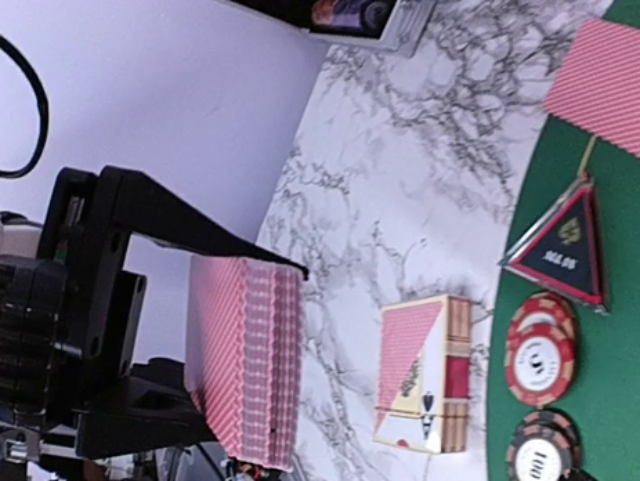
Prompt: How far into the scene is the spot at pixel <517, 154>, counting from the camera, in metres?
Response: roughly 0.260 m

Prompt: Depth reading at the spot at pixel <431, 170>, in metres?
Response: roughly 0.330 m

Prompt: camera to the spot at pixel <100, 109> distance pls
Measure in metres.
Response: roughly 0.527 m

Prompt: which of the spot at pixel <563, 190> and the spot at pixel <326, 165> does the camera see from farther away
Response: the spot at pixel <326, 165>

